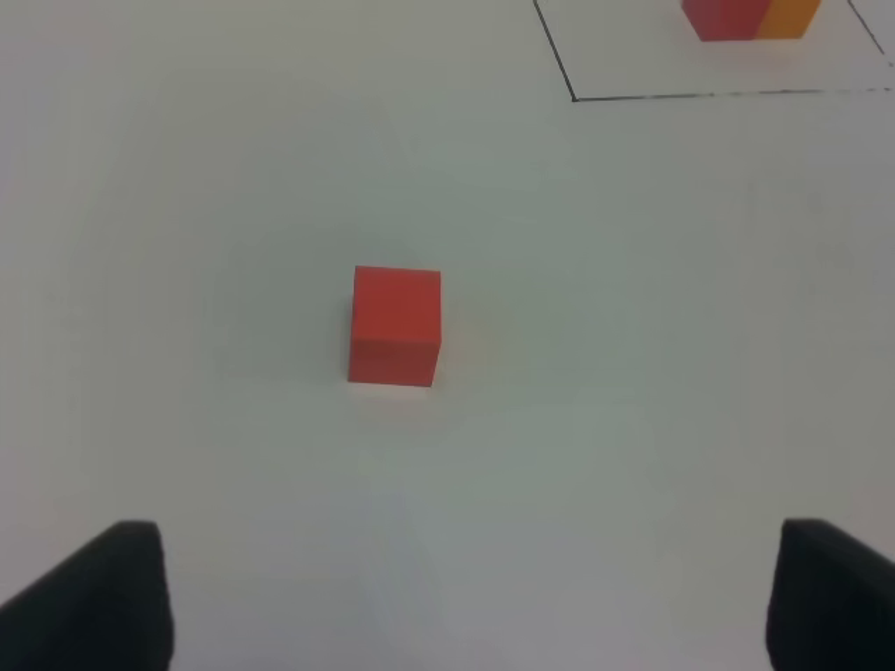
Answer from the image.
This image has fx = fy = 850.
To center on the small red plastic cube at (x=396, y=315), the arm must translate left.
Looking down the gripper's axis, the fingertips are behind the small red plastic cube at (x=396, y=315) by 24.7 cm.
